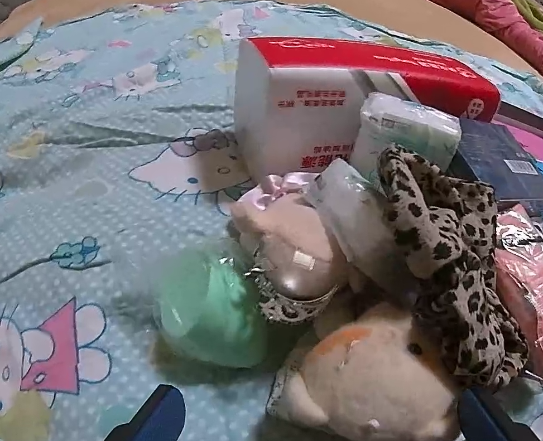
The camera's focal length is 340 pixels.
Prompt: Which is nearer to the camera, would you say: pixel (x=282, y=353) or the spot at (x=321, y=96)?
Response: pixel (x=282, y=353)

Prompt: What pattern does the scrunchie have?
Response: Leopard print

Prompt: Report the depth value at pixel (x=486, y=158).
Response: 17.6 centimeters

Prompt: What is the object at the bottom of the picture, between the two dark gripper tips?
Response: It looks like a cream-coloured plush toy.

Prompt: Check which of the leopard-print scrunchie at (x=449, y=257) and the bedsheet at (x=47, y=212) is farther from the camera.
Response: the bedsheet

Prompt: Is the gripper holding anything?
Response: No, the dark tips at the bottom edge don't appear to be holding anything.

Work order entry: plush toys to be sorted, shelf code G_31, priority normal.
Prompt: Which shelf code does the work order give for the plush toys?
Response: G_31

